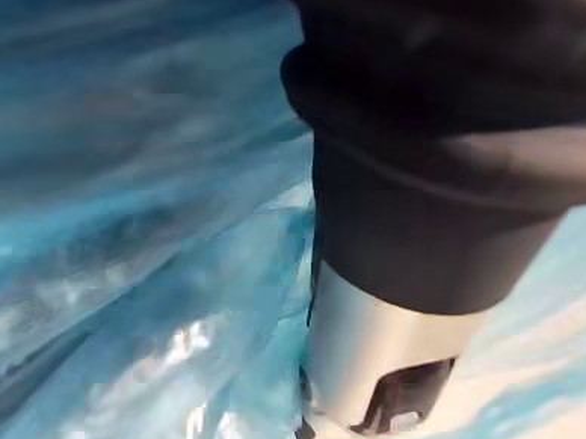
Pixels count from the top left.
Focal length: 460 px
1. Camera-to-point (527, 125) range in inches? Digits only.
2.4
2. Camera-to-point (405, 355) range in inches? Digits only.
4.2
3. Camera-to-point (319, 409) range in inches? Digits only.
5.5
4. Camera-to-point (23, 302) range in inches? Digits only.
5.0
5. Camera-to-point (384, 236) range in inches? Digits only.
3.2
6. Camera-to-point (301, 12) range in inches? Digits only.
2.6
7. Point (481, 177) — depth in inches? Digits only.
2.5
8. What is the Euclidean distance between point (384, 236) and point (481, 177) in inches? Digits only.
0.9
